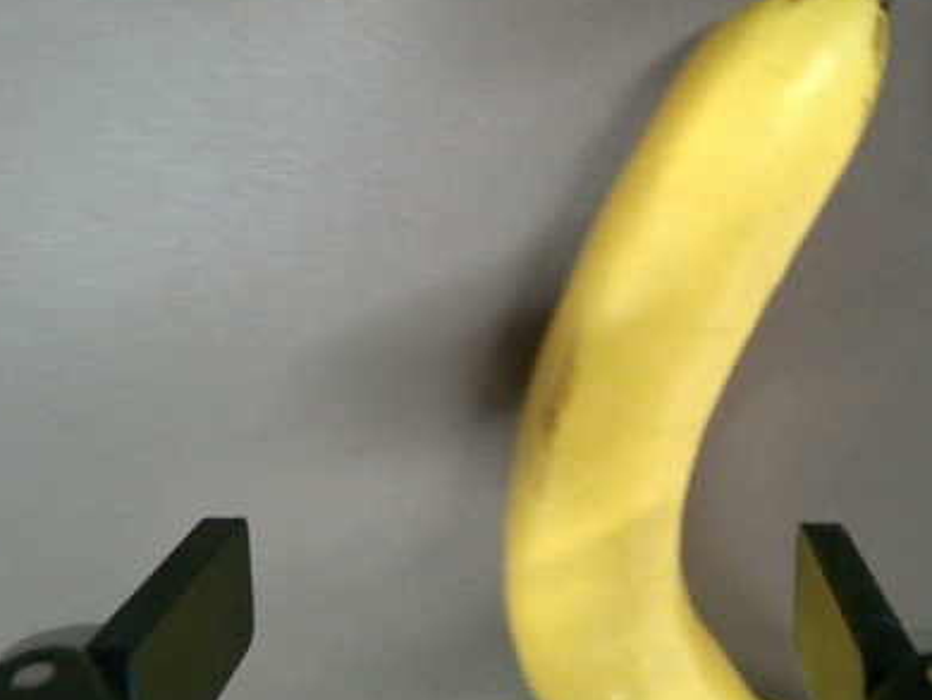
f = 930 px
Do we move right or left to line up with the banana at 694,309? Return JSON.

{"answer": "right"}

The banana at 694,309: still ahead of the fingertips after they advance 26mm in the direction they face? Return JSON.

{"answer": false}

